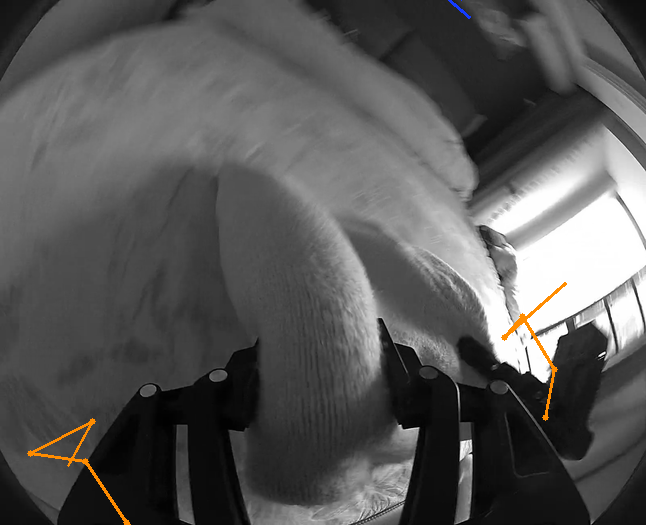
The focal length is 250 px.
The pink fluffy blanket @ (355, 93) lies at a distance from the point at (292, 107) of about 17 inches.
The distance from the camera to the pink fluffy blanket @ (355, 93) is 29 inches.
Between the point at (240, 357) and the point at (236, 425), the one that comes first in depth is the point at (236, 425).
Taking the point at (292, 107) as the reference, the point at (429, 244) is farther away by 4 inches.
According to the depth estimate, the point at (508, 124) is 62 inches from the camera.
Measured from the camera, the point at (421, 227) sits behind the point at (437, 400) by 20 inches.
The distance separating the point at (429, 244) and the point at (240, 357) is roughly 21 inches.
